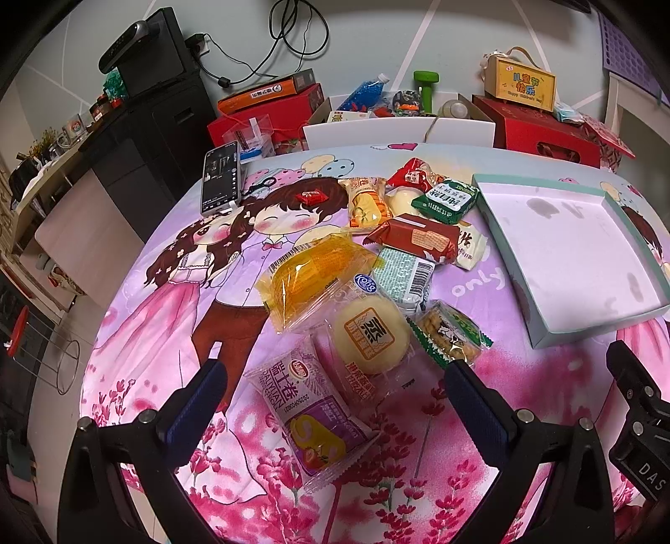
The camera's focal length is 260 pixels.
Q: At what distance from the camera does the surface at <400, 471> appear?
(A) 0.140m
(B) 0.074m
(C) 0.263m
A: A
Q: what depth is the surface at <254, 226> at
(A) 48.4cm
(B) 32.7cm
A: B
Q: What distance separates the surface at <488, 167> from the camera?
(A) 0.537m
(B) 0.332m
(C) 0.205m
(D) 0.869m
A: B
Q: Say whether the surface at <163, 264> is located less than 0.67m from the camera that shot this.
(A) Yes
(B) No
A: A
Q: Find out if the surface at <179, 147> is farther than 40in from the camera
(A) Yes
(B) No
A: B
